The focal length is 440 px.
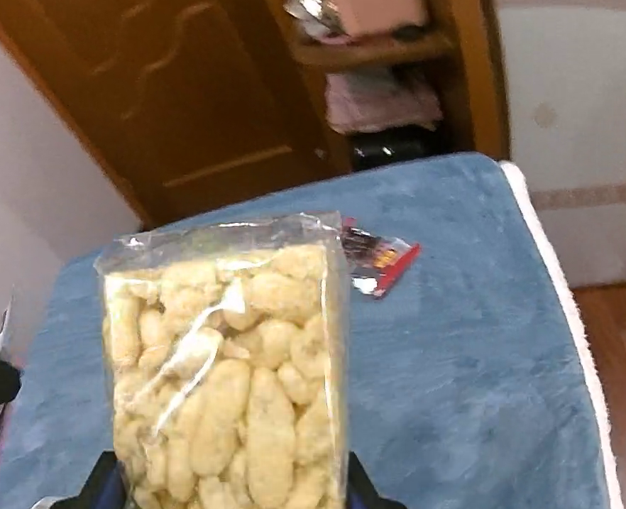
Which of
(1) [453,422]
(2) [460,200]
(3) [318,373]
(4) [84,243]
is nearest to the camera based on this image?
(3) [318,373]

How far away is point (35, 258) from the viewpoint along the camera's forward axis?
1.173 m

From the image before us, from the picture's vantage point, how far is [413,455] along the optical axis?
0.310m

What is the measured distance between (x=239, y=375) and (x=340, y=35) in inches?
35.59

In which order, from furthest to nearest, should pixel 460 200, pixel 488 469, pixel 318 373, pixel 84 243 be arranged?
pixel 84 243, pixel 460 200, pixel 488 469, pixel 318 373

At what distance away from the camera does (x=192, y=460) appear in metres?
0.090

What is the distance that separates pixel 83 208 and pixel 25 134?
0.366 metres

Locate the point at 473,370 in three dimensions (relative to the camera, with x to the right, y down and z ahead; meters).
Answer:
(0.140, 0.091, 0.344)

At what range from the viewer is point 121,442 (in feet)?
0.302

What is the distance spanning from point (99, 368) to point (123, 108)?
4.069 feet

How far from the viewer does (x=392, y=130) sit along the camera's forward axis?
107.7 cm

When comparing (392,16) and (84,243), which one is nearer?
(392,16)

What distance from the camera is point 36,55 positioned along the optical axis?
3.942 feet

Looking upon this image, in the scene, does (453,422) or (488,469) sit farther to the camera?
(453,422)

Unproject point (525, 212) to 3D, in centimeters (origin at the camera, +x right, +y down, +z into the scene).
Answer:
(24.1, -5.7, 45.0)

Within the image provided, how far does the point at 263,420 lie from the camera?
9.3cm

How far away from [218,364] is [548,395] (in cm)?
31.7

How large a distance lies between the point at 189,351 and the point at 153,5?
4.620ft

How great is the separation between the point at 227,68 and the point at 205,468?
4.731 ft

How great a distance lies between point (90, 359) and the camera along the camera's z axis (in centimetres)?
48.3

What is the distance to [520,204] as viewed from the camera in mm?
458

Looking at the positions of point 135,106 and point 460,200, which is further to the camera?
point 135,106

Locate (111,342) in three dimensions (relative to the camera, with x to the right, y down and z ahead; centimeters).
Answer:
(-5.0, 2.1, 9.9)
